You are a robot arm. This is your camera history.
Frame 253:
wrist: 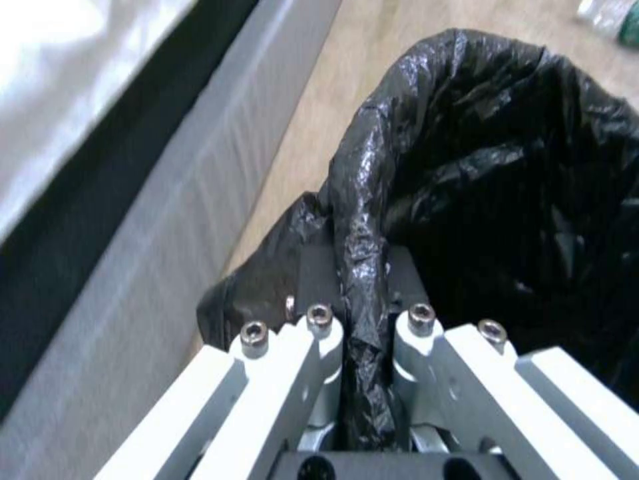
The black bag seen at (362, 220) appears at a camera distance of eleven centimetres.
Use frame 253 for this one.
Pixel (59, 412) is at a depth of twenty-eight centimetres.
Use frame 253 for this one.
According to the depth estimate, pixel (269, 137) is fifty-nine centimetres from the camera.
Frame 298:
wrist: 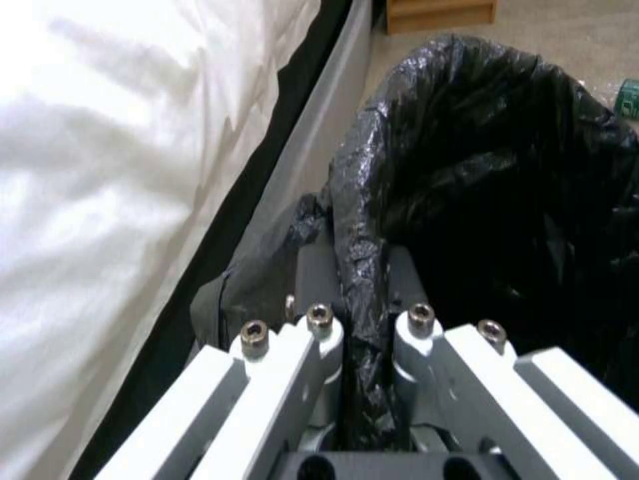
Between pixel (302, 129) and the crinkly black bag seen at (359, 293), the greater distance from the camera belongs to pixel (302, 129).
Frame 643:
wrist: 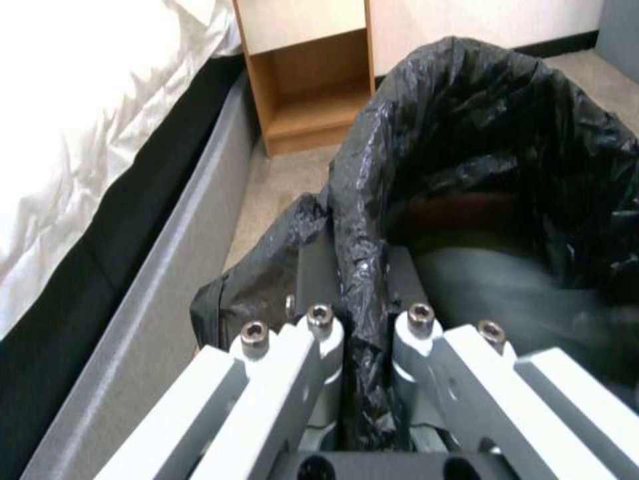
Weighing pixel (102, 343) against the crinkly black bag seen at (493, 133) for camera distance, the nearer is the crinkly black bag seen at (493, 133).
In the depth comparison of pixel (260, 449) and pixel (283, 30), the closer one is pixel (260, 449).
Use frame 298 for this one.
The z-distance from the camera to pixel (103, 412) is twenty-seven centimetres.
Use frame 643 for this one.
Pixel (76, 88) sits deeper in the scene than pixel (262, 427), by thirty-seven centimetres.
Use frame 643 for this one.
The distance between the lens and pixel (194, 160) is eighty-three centimetres.
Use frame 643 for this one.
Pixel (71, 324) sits forty-six centimetres from the camera.
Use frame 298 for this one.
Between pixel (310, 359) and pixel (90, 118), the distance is twenty-four centimetres.
